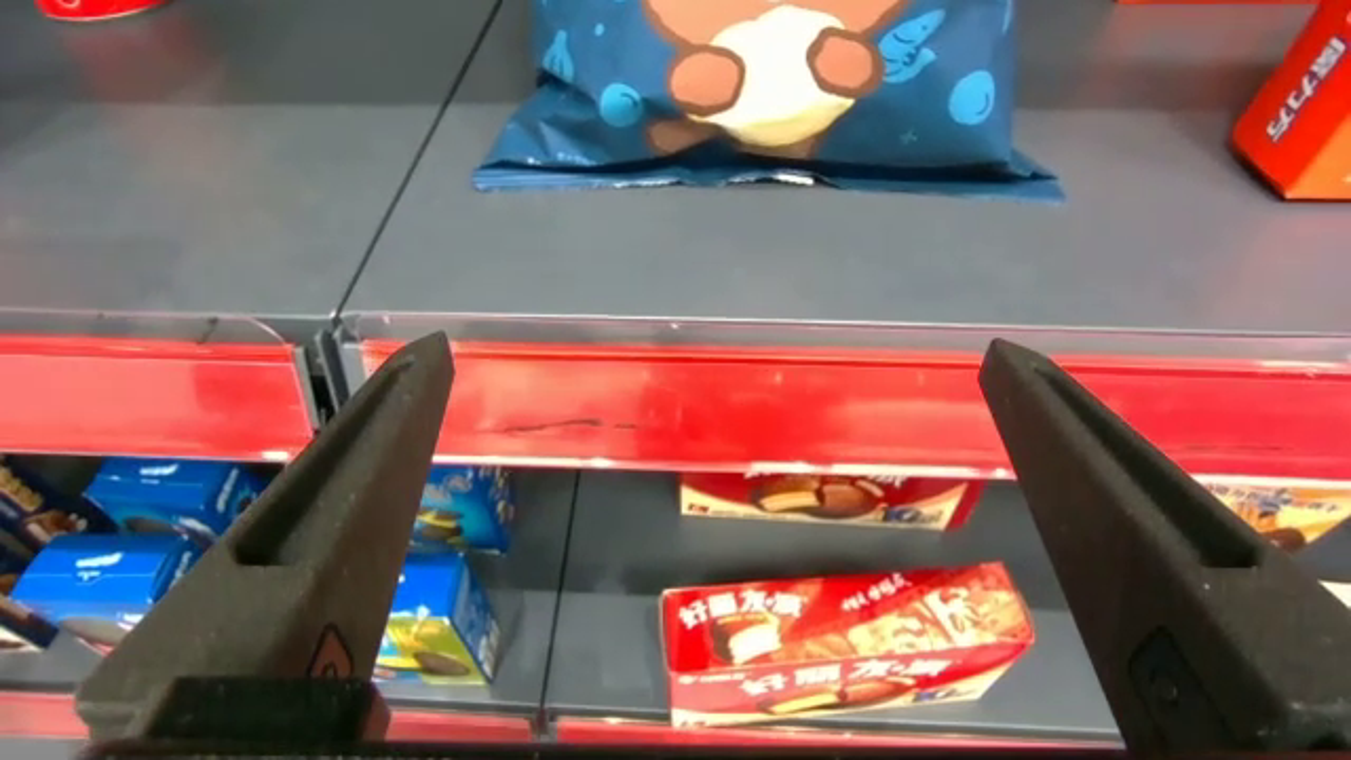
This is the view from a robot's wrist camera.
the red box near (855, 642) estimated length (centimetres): 23.7
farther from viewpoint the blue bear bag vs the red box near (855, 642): red box
